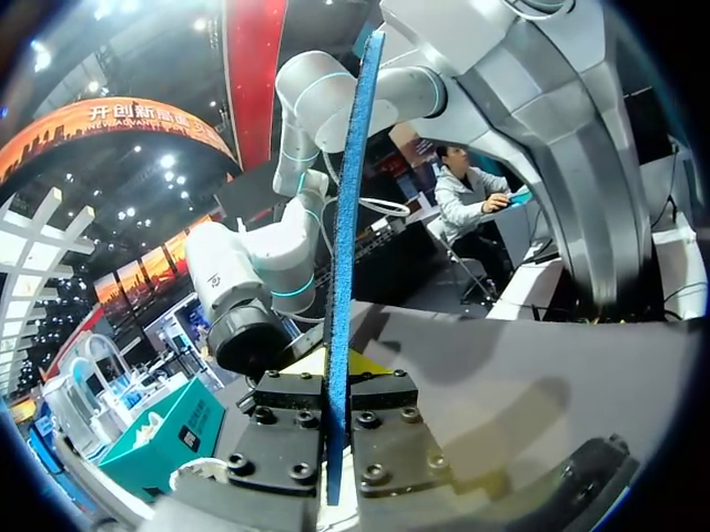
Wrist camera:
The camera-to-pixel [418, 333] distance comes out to 17.5 in.
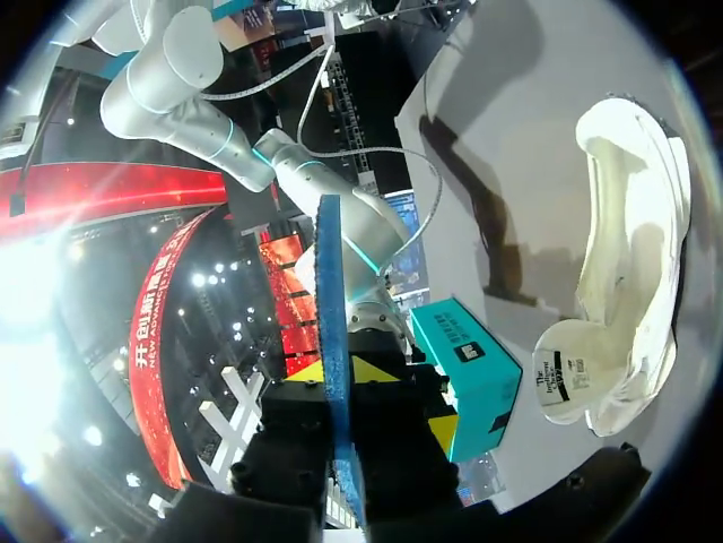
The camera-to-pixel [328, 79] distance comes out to 72.7 in.
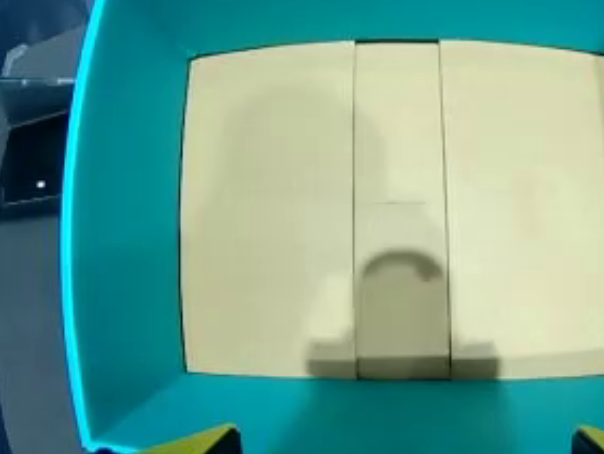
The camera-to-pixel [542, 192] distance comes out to 11.8 in.
